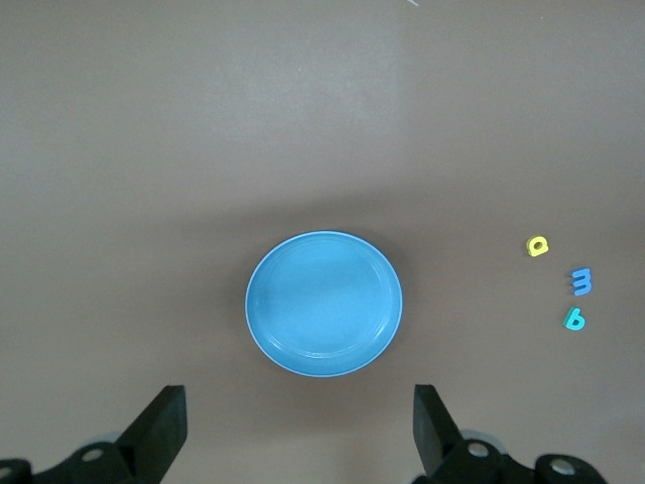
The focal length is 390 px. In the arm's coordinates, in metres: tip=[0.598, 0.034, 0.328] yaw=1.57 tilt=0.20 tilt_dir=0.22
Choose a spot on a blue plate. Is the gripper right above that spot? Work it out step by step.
Blue plate: pixel (326, 297)
Where the gripper would land: (304, 220)
Gap right in the picture ≈ 0.024 m
Gap up in the picture ≈ -0.102 m
Picture right, in the arm's axes = (cos(yaw), sin(yaw)) = (cos(1.57), sin(1.57)) = (0.001, 1.000)
Picture up, in the arm's axes = (-sin(yaw), cos(yaw)) = (-1.000, 0.001)
Move = gap right * picture right + gap up * picture up = 0.024 * (0.001, 1.000) + (-0.102) * (-1.000, 0.001) = (0.102, 0.024) m
Target = tip + move = (0.598, 0.034) + (0.102, 0.024) = (0.700, 0.058) m
Length of the move = sqrt(0.102^2 + 0.024^2) = 0.105 m
Lined up (within 0.02 m)? 0.105 >= 0.02, so no
